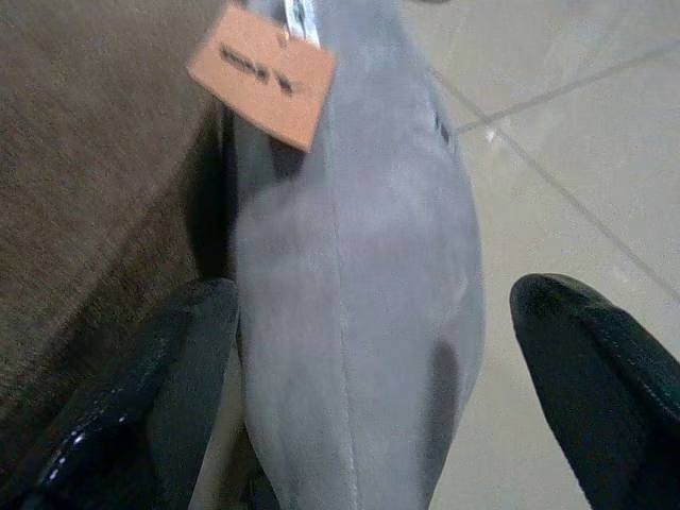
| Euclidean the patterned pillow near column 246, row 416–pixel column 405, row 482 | No patterned pillow in view. |
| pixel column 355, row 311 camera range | 12.2 centimetres. |
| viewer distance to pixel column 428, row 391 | 12.8 centimetres. |
